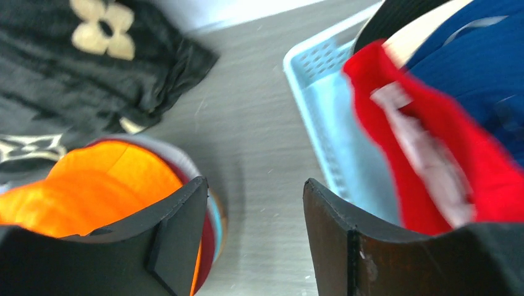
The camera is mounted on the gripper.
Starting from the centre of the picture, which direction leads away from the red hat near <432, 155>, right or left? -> Left
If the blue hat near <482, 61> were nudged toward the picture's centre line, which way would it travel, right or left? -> Left
